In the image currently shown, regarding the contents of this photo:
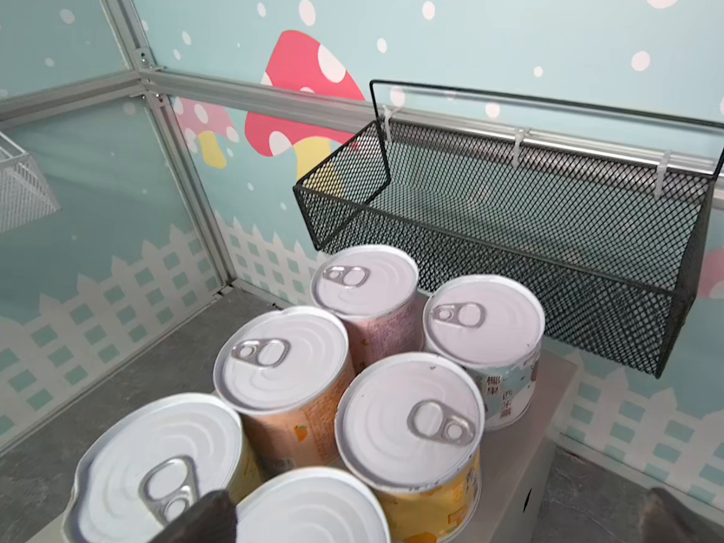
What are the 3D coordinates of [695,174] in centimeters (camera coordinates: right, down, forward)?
(28.6, -7.8, 31.1)

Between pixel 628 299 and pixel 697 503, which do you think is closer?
pixel 628 299

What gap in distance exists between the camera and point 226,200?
92.6 centimetres

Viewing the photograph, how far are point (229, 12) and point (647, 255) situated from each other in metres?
0.640

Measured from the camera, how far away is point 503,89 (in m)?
0.434

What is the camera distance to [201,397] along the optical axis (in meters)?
0.236

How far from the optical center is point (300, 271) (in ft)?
2.891

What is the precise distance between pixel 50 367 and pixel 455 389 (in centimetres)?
89.3

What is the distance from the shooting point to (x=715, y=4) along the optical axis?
28.7cm

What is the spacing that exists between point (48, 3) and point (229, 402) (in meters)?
0.765

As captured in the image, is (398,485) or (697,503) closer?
(398,485)

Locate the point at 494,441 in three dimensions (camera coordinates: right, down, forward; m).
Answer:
(0.084, 0.100, 0.248)

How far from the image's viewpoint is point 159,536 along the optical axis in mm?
85

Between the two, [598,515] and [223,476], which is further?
[598,515]

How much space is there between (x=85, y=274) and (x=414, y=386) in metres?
0.829

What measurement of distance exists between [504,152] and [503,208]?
78mm

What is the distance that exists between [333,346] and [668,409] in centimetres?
49.1

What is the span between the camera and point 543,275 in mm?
291

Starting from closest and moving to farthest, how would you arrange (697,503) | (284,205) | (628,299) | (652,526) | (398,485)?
(652,526) → (398,485) → (628,299) → (697,503) → (284,205)

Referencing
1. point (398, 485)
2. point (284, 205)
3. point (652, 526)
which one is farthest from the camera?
point (284, 205)

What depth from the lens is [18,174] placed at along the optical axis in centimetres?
62.3

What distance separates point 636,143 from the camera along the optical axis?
0.366 metres

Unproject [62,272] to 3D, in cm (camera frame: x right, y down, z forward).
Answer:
(-51.0, 0.3, 83.5)
